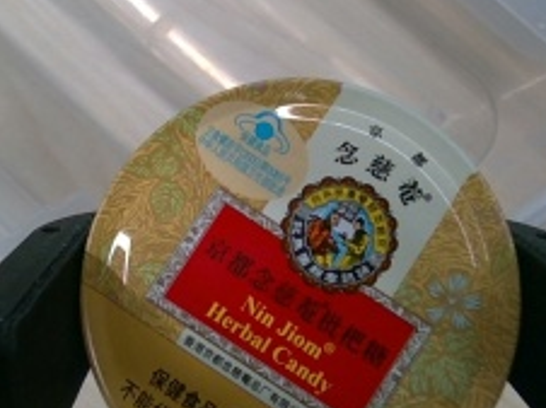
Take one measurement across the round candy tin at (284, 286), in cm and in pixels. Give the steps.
Physical size ~ 6.7 cm
Edges: (83, 286), (518, 286)
Size in pixels = 518 - 83 = 435 px
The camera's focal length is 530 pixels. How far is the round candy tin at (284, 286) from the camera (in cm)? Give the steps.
Depth = focal length * physical size / size in pixels = 530 * 6.7 / 435 = 8.2 cm
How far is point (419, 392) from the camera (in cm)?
7.8
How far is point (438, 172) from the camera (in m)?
0.08
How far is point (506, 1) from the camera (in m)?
0.25
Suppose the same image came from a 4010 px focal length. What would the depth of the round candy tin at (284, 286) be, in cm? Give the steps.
Depth = focal length * physical size / size in pixels = 4010 * 6.7 / 435 = 61.8 cm
